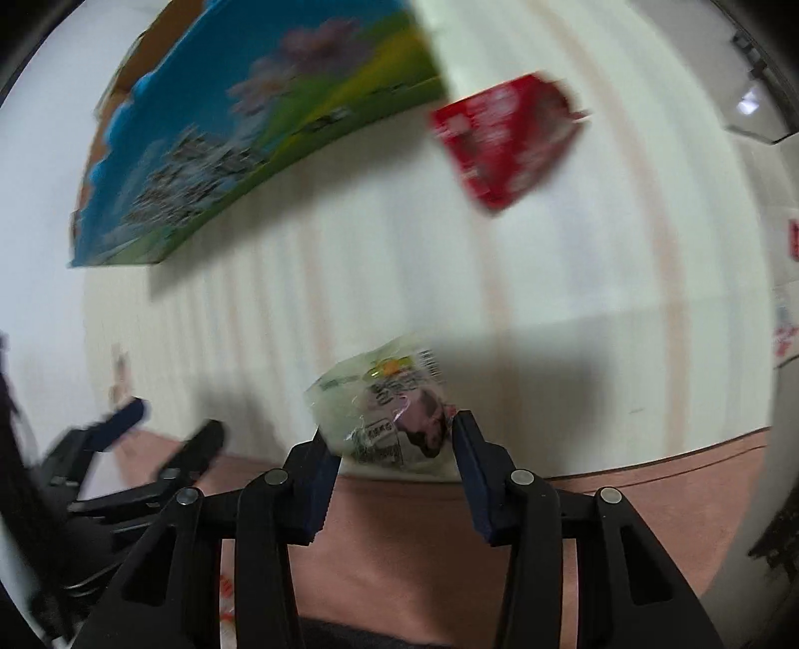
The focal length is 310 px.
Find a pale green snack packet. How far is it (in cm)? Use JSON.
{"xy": [381, 409], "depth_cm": 9.6}
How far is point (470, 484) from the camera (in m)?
0.081
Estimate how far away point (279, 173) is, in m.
0.161
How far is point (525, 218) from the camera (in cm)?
11.3
